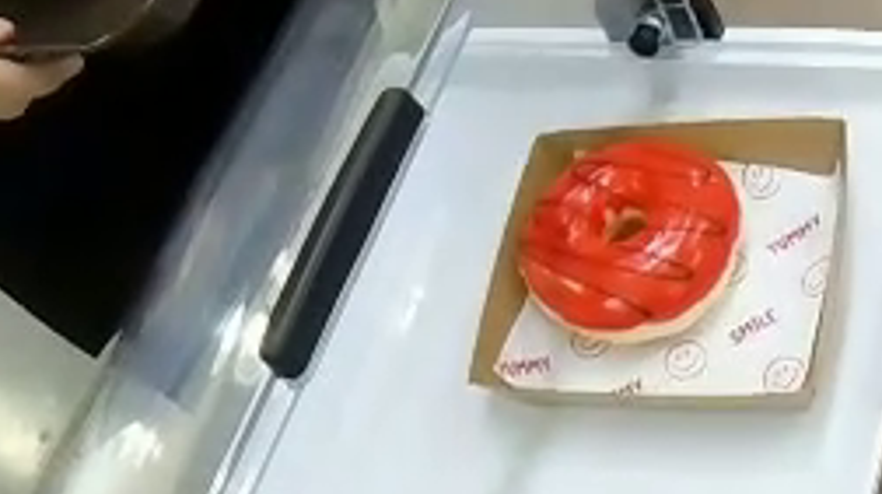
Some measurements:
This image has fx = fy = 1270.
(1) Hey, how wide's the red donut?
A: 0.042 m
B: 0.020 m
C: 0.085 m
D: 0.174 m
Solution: C: 0.085 m
